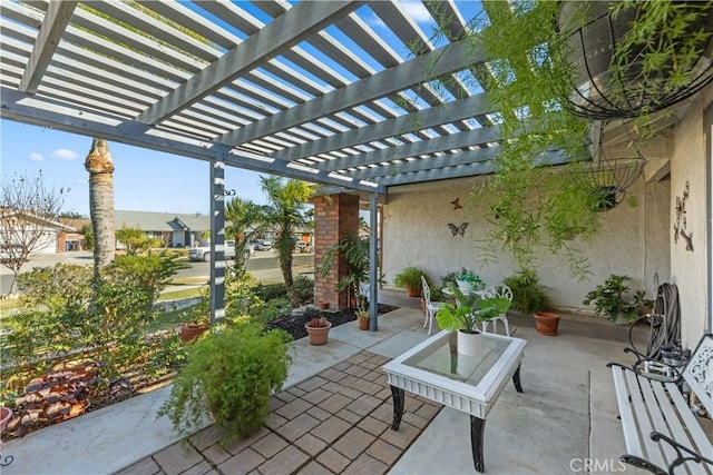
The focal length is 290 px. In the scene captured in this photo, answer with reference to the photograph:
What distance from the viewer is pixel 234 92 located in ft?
8.28

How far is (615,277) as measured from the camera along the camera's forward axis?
4957 mm

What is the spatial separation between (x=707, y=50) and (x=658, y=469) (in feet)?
5.88

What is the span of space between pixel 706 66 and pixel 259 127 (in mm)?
3103

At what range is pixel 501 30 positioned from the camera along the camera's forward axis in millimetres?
1441

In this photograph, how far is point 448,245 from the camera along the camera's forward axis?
22.6ft

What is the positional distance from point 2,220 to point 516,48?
6.94m

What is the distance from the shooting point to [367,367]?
3.60 meters

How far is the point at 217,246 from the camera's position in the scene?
3.22 meters

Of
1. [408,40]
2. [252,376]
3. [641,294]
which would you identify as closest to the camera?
[408,40]

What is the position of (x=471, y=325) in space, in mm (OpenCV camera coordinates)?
(1099, 839, 2730)

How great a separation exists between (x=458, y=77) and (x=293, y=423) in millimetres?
3098

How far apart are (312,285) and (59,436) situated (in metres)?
5.59

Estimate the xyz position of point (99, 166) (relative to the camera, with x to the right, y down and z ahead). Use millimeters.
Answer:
(-4576, -1271, 5105)

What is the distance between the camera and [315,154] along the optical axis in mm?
3686

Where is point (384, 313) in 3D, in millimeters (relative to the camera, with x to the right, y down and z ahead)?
(617, 1644, 6219)

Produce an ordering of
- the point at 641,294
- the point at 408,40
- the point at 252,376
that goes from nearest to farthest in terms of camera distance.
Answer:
the point at 408,40
the point at 252,376
the point at 641,294

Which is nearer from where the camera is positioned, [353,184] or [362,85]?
[362,85]

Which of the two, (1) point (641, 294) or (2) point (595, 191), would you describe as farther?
(1) point (641, 294)

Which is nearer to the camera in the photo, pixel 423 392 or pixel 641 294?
pixel 423 392

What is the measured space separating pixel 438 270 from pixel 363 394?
4.55m

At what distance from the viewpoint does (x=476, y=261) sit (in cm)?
645

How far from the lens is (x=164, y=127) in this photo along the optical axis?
3.12 meters
